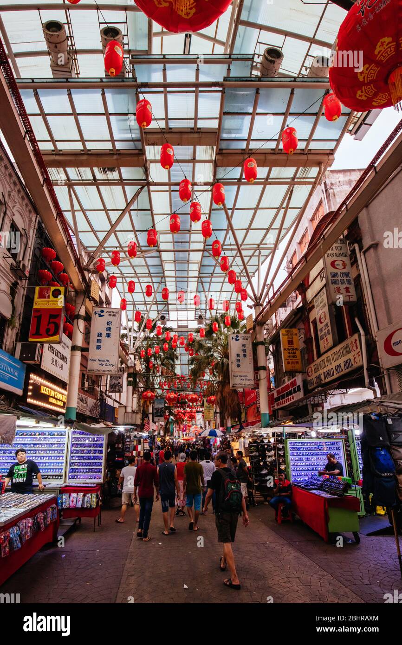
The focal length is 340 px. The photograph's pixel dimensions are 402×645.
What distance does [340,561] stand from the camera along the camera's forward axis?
6.24 meters

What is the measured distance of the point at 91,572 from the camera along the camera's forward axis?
18.7 ft

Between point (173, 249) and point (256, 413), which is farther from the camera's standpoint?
point (256, 413)

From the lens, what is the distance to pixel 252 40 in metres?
10.6

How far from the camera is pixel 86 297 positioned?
15.3 m

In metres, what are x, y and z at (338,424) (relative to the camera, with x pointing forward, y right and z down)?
(8.75, 3.50, 2.61)

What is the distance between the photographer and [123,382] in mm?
32188

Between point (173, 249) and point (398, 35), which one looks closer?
point (398, 35)

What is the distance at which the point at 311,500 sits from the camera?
8.34m

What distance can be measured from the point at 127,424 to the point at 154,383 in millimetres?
9398

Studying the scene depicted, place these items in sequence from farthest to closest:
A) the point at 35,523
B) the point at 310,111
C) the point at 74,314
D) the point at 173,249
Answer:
1. the point at 173,249
2. the point at 74,314
3. the point at 310,111
4. the point at 35,523

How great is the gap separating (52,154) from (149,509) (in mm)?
13018

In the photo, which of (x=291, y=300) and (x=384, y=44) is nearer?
(x=384, y=44)

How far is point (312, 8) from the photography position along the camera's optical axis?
9.55 m

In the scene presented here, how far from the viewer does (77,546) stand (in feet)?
24.3

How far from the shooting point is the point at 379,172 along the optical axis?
9680 millimetres

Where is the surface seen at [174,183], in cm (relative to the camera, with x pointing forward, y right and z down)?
(1561, -121, -629)

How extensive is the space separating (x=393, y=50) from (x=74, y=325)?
13.7 meters

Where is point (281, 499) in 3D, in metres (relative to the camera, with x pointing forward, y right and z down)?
(9.58, 2.23, 4.92)

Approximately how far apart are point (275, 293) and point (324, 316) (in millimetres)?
3663

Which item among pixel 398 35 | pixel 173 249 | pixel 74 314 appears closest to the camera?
pixel 398 35

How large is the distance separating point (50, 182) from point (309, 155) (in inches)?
389

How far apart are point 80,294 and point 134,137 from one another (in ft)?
22.3
